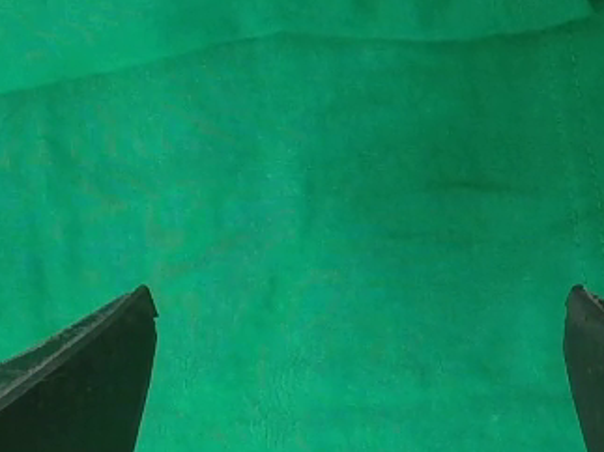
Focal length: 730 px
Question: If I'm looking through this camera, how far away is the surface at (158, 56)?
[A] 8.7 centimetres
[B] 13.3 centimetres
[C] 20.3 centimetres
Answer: C

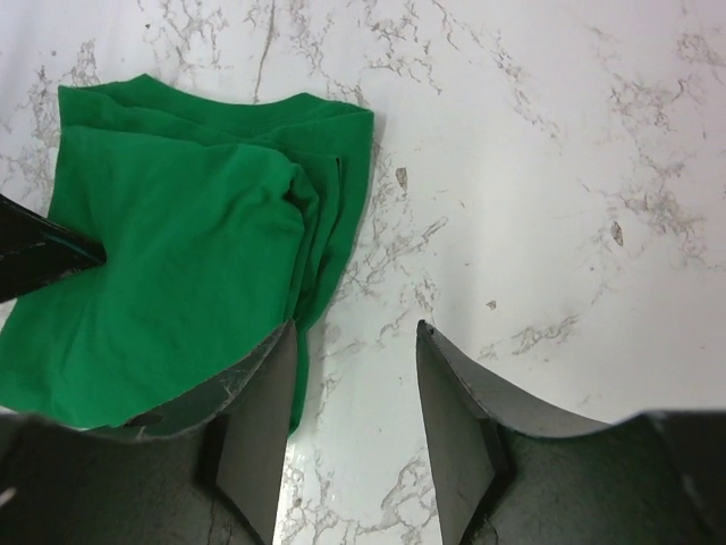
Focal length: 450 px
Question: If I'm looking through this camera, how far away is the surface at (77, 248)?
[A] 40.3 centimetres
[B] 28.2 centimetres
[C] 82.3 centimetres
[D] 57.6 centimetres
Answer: B

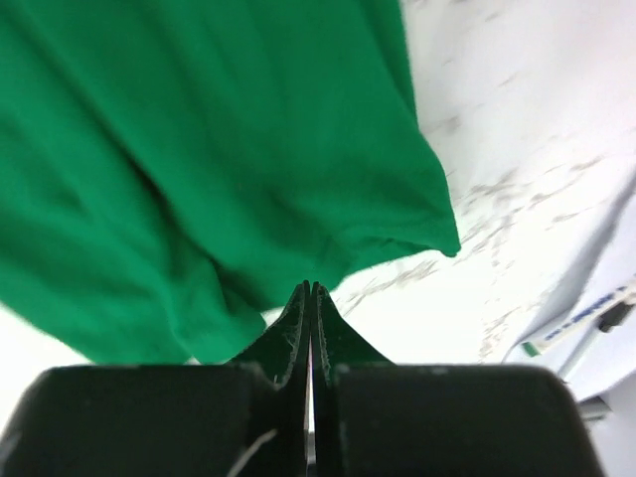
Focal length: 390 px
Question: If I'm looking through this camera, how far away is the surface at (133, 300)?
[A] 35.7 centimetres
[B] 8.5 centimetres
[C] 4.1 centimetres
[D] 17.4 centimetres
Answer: D

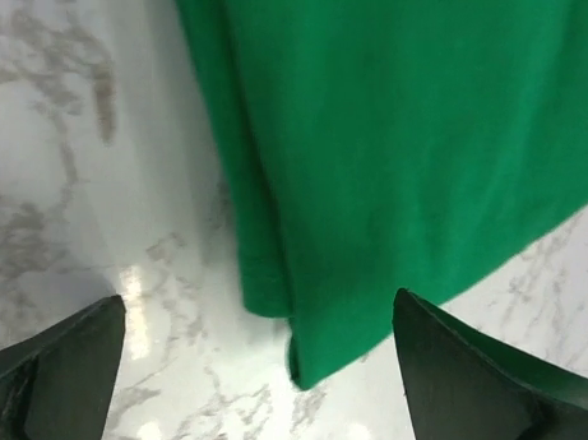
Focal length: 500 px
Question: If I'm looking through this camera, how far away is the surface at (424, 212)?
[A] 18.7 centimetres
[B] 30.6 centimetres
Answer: A

